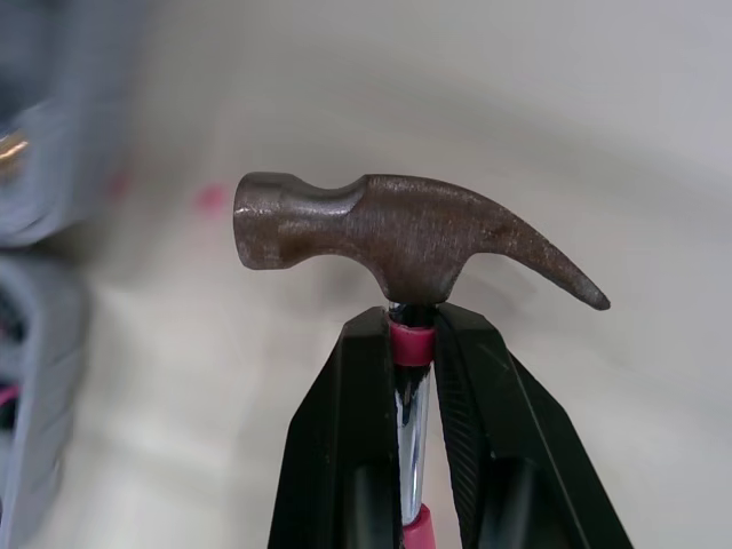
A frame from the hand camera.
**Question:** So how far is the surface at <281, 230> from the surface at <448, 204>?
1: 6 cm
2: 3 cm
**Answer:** 2

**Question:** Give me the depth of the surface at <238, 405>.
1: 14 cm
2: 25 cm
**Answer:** 1

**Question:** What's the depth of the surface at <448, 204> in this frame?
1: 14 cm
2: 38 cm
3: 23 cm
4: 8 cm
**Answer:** 4

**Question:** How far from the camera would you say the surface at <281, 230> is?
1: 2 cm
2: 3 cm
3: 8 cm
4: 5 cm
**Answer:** 3

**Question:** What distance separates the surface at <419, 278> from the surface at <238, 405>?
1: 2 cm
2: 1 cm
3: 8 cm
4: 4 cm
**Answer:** 3

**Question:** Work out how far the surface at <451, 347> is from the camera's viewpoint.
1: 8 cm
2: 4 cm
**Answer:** 1

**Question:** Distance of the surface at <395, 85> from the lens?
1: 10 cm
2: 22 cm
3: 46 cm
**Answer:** 1

